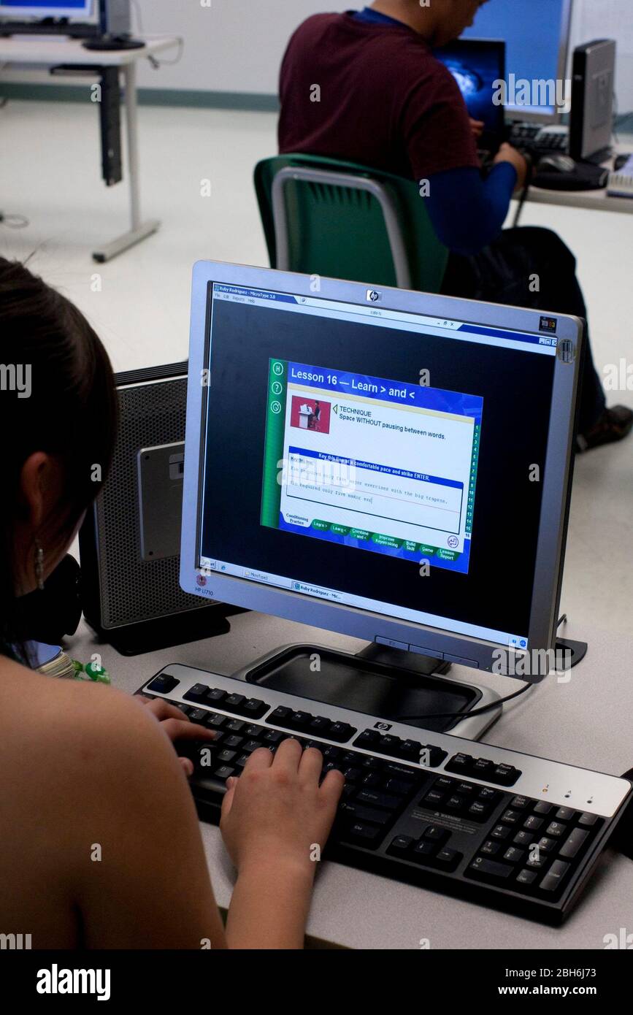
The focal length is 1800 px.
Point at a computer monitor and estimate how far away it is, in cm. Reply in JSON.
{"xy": [378, 460], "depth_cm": 170.5}
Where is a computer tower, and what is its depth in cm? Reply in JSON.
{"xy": [144, 525], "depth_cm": 188.7}
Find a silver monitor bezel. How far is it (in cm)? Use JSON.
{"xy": [354, 614], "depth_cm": 175.7}
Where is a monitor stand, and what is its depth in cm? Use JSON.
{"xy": [380, 686], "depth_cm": 181.1}
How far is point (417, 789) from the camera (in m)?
1.61
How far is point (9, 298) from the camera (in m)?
1.39
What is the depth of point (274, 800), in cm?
158.7
